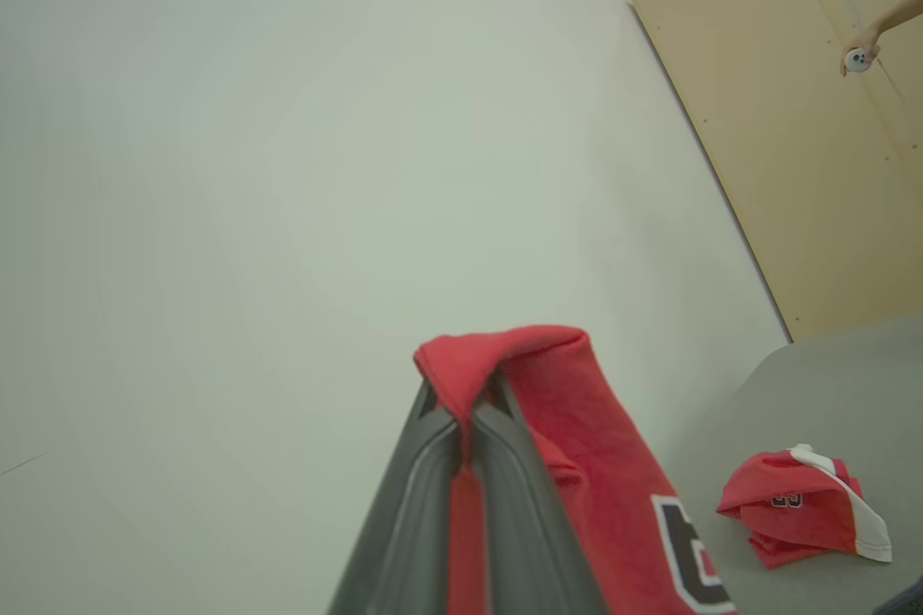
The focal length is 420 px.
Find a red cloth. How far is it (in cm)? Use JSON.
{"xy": [791, 494], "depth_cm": 47.1}
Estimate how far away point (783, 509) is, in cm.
49.4
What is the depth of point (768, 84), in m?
1.600
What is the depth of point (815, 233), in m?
1.636
